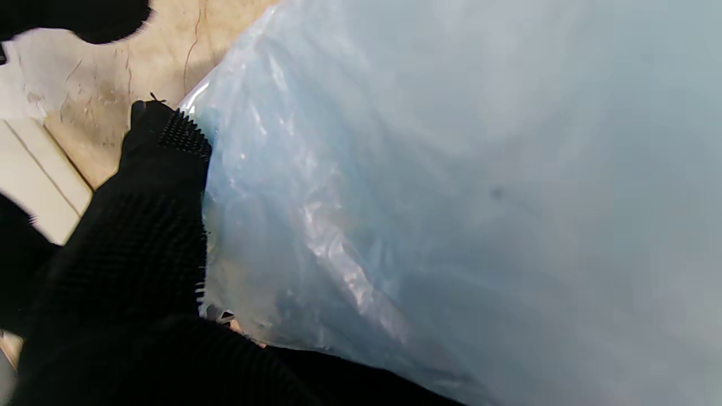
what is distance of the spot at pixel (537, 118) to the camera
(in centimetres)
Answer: About 8.9 cm.
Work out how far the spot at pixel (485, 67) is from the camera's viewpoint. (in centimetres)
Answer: Roughly 9.2 cm.
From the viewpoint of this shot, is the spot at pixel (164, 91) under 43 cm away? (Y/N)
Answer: Y
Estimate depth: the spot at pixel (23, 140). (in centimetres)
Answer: It's roughly 34.1 cm from the lens.
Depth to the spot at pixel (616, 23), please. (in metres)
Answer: It's 0.077 m away.
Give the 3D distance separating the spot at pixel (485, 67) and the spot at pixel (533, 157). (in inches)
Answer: 1.2 in or so.
